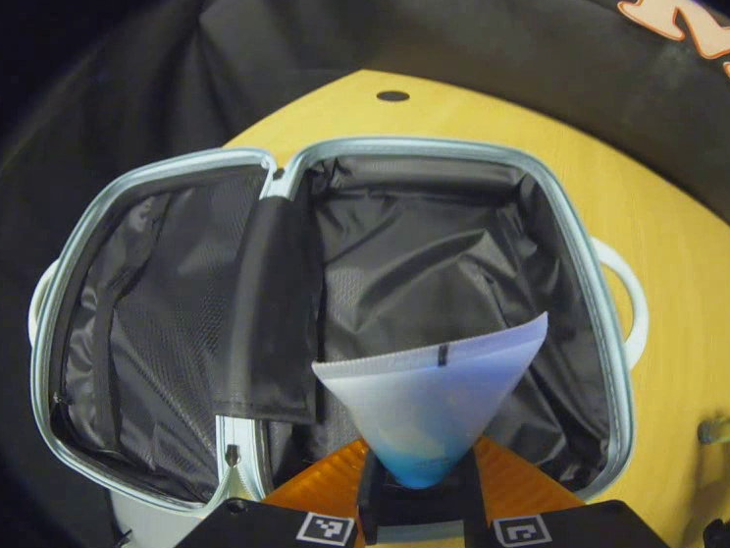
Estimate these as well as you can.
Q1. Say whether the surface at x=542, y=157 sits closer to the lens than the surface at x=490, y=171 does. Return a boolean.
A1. false

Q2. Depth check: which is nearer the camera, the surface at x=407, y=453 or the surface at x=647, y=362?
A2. the surface at x=407, y=453

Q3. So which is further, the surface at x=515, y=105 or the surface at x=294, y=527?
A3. the surface at x=515, y=105

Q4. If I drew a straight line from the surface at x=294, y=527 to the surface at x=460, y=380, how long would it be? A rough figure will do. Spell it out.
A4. sixty-four millimetres

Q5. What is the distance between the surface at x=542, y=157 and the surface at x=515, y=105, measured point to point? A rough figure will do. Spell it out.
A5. one hundred eighty-eight millimetres

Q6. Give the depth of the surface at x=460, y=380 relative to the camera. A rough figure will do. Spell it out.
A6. sixty-nine millimetres

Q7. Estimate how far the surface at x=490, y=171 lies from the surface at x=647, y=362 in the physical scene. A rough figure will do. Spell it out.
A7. two hundred sixty-six millimetres

